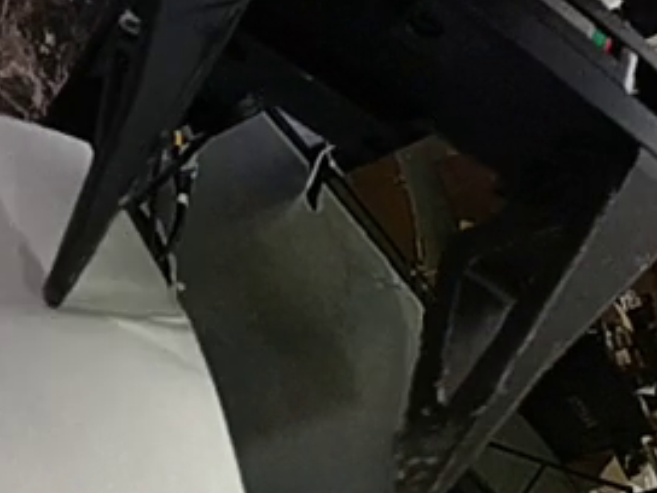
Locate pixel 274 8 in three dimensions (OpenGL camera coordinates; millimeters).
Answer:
(-12, 54, -183)

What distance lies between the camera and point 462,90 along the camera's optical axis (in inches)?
7.21

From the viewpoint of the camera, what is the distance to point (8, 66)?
52.2 cm

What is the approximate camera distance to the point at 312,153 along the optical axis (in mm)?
876

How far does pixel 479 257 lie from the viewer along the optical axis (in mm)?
195

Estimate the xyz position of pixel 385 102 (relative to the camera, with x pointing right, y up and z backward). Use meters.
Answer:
(0.014, 0.034, -0.196)

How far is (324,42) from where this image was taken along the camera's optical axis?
187 mm

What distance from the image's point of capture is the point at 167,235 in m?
0.606

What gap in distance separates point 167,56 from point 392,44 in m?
0.065

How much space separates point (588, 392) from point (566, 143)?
3704 millimetres

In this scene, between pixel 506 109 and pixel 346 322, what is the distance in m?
0.655

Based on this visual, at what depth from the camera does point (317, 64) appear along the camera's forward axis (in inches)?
7.54

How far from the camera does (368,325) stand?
0.864 meters

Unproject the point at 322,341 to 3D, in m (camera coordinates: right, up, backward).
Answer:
(-0.005, -0.088, -0.767)

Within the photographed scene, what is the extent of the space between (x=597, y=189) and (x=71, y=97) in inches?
18.73

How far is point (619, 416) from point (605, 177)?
12.873ft

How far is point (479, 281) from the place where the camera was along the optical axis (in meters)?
0.195
